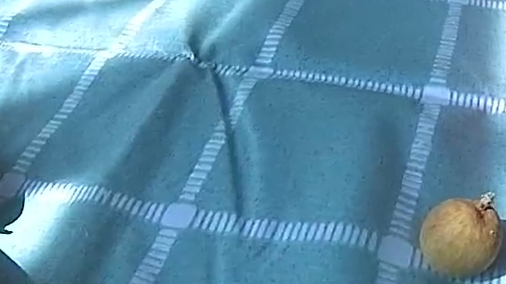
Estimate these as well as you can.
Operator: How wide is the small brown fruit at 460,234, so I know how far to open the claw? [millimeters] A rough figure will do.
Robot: 30 millimeters
